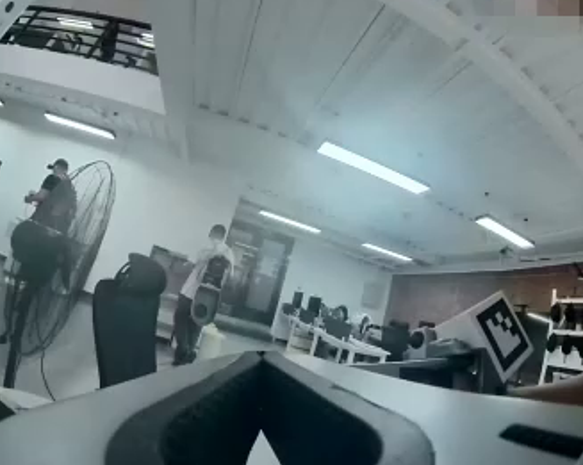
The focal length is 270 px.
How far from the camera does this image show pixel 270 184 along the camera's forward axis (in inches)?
173.45

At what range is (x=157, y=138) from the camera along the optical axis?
356.6cm

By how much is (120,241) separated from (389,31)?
12.935 feet

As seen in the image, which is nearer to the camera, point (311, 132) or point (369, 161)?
point (369, 161)

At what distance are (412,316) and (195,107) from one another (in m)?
5.43

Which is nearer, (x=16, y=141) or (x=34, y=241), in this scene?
(x=34, y=241)

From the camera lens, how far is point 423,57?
1.61m

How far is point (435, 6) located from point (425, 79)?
0.65 metres

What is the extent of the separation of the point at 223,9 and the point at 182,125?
1549mm

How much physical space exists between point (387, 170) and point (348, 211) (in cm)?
232.9

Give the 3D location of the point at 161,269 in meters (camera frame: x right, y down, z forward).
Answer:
(-0.599, 0.181, 1.154)

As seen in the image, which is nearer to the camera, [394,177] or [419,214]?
[394,177]

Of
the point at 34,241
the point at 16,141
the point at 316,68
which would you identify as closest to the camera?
the point at 34,241

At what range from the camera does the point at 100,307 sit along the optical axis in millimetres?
779

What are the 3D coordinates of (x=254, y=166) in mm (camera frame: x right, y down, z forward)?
(-547, -983, 3890)

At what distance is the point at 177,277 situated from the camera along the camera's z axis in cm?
368.6

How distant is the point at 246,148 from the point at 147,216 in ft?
5.78

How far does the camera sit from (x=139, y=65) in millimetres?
2850

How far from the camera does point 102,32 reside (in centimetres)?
259.2

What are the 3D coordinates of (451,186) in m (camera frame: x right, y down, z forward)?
(2.023, -0.558, 3.157)

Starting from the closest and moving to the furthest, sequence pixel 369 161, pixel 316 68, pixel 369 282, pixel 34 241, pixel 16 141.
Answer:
pixel 34 241 → pixel 316 68 → pixel 369 161 → pixel 16 141 → pixel 369 282

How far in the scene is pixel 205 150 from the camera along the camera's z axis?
3.71 metres

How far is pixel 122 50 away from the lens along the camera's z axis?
2.72 meters
